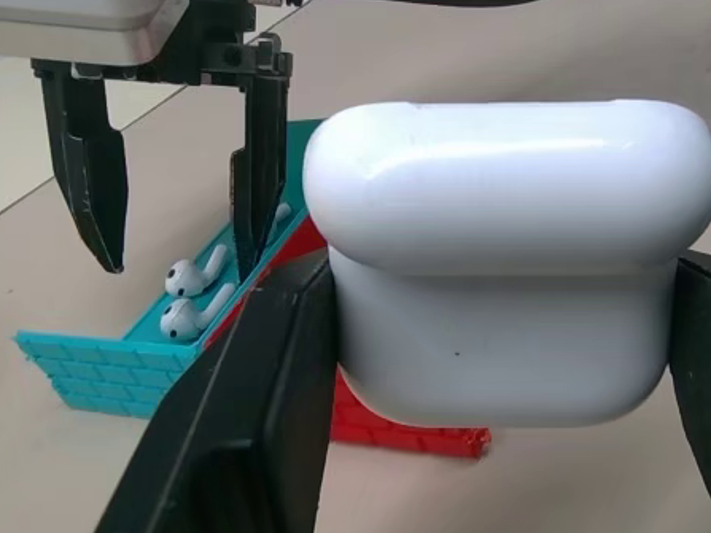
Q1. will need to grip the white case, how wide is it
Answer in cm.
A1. 4.7 centimetres

